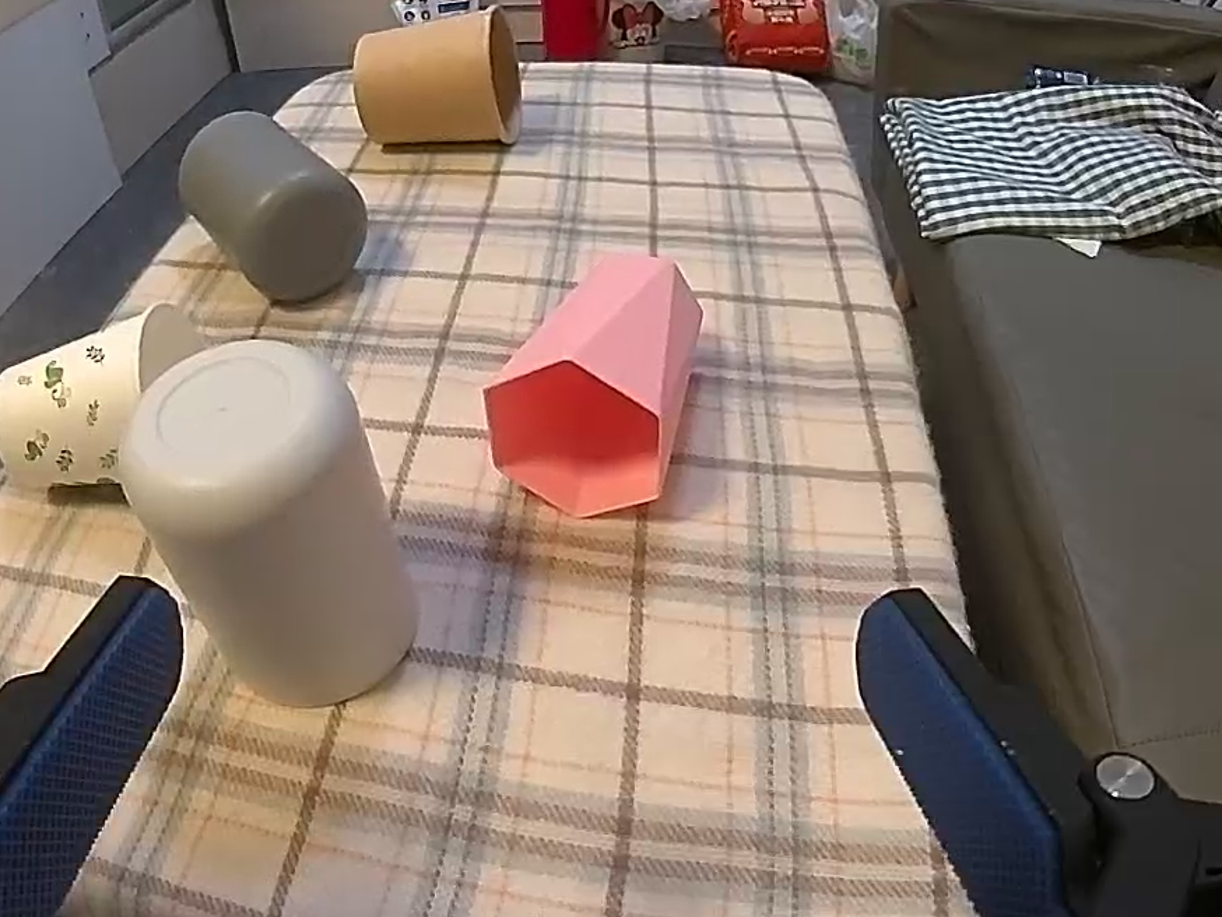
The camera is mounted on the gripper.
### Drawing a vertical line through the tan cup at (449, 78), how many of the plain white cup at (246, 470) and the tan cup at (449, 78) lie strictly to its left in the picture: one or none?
One

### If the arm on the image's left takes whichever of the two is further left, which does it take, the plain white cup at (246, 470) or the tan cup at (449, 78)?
The plain white cup

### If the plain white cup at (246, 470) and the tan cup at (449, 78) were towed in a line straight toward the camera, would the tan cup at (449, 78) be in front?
No

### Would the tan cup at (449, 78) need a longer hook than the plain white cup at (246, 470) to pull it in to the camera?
Yes

